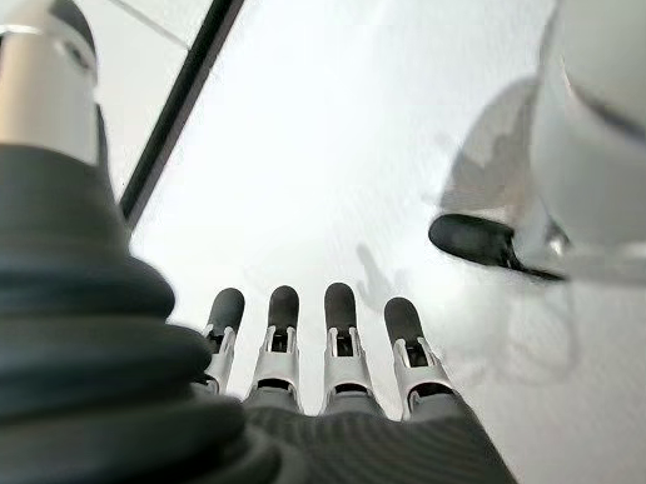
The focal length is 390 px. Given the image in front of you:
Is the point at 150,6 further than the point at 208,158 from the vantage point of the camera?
No

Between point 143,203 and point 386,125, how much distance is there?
480 millimetres

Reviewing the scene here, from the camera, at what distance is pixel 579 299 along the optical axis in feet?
1.885

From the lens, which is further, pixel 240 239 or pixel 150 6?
pixel 240 239

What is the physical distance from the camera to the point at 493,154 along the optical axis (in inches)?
22.95

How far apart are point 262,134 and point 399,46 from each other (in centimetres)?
27.5

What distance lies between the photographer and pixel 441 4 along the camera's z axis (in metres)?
0.603

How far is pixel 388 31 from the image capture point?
631mm

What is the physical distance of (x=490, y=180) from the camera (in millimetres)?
586

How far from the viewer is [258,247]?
2.368ft

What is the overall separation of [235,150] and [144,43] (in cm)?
24.1

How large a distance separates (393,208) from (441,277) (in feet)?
0.417

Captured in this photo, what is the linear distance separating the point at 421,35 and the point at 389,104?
4.31 inches

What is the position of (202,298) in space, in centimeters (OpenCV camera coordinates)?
(-23.8, 11.1, 76.6)

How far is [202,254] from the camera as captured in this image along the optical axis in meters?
0.769

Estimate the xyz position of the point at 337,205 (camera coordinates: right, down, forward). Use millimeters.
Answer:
(24, -61, 666)

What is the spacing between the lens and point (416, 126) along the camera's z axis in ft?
2.028

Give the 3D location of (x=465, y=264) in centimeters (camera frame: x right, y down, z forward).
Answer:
(21.2, 3.3, 61.6)

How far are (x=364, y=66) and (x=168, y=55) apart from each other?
312 mm

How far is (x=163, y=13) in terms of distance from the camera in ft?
1.767
